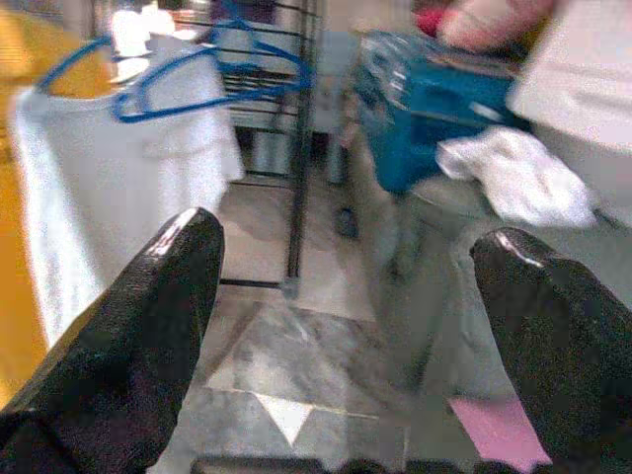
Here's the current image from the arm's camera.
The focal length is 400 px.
Estimate how far from the lens the spot at column 420, row 49 is. 92.6 centimeters from the camera.
Estimate how far from the lens the spot at column 592, row 390 is. 6.4 centimeters from the camera.
Estimate how far from the lens the spot at column 154, row 315 is. 6.5 centimeters from the camera.
Estimate how far from the lens the spot at column 327, row 353 is. 106.5 centimeters from the camera.
Estimate how far from the lens the spot at column 320, row 401 is. 94.6 centimeters from the camera.
Estimate how far from the lens the spot at column 559, row 151 is. 71.2 centimeters from the camera.
In this picture, how far from the camera is the spot at column 105, row 41? Its depth is about 48.6 centimeters.
The spot at column 420, row 49 is how far from the spot at column 320, row 401? They're about 85.3 centimeters apart.
